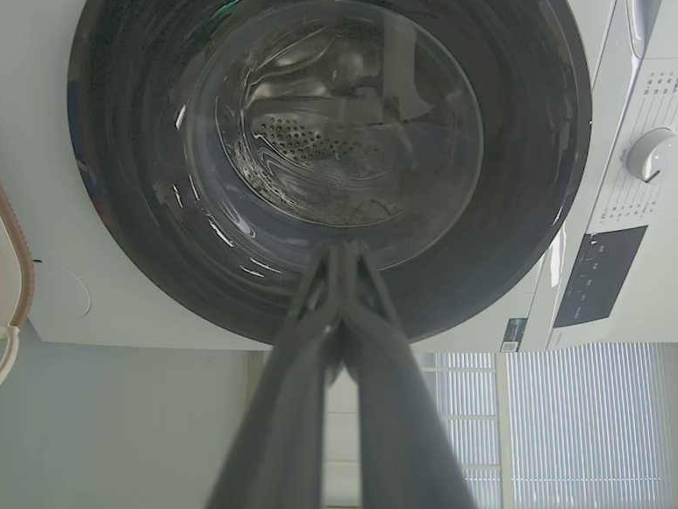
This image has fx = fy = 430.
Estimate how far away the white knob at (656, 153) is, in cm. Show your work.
True size ≈ 5.6 cm
Endpoints: (641, 179), (670, 130)
Size in the image = √((670 - 641)² + (179 - 130)²) = 57 px
Depth = focal length · true size / size in the image = 430 · 5.6 / 57 = 42.2 cm
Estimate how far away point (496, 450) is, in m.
1.92
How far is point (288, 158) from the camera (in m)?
0.50
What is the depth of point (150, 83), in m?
0.39
